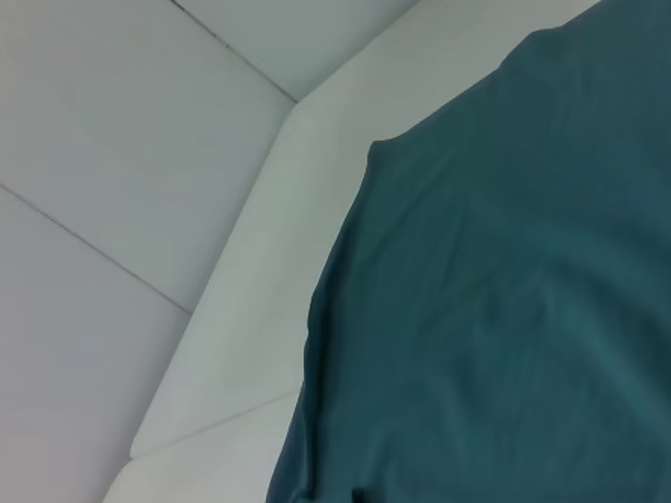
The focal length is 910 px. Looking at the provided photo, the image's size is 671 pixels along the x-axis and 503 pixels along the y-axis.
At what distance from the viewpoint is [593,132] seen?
61.9cm

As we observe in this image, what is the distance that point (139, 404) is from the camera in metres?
1.081

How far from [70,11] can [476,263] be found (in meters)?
0.758

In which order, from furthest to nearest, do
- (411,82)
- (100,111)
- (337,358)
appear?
(100,111)
(411,82)
(337,358)

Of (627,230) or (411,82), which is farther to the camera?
(411,82)

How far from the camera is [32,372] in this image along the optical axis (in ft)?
3.329

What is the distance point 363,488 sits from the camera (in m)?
0.587

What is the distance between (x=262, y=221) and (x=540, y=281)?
0.613 meters

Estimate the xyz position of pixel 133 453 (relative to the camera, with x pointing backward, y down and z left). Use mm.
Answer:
(-1010, 223, 222)

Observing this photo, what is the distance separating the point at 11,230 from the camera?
104.1cm

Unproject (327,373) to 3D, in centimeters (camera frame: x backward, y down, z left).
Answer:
(-73.0, 9.7, 0.7)

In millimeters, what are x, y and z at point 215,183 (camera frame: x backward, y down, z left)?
(-1233, -92, 163)

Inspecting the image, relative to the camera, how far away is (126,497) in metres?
0.953

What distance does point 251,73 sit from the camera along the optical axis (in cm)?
132.4

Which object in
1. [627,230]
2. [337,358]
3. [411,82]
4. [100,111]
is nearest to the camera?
[627,230]

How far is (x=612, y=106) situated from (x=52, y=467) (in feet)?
2.318

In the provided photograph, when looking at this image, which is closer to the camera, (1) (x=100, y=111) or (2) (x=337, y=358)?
(2) (x=337, y=358)

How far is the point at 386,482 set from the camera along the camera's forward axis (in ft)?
1.873

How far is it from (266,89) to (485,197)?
0.708 meters

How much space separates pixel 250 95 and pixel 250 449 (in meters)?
0.670

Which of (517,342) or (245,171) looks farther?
(245,171)

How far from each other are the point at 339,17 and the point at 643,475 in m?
0.901

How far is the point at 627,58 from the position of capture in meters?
0.641
